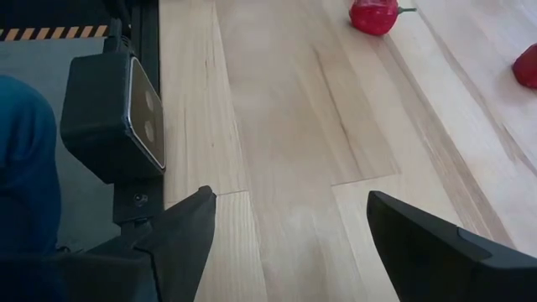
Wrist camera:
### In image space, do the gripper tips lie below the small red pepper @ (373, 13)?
yes

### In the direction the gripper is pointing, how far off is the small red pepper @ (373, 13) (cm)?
13.9 cm

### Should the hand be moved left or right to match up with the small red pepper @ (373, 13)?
right

